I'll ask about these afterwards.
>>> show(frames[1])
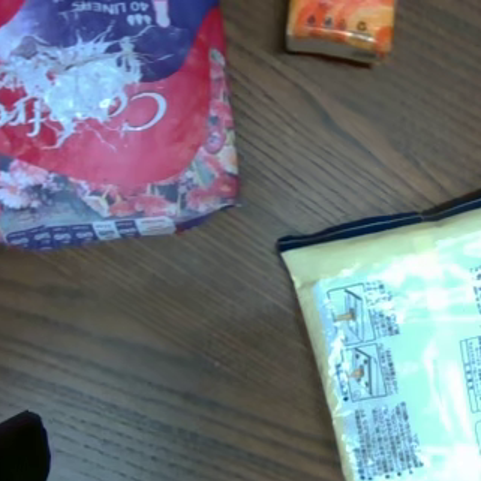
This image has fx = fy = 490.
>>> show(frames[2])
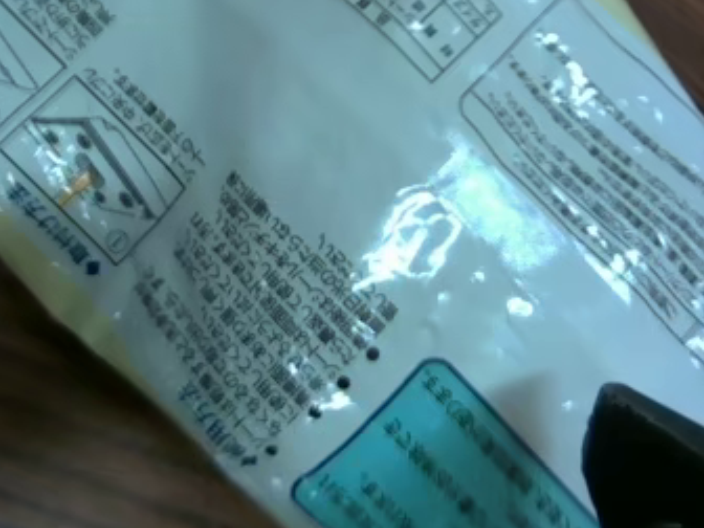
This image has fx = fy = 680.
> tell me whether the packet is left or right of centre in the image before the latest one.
right
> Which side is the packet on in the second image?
left
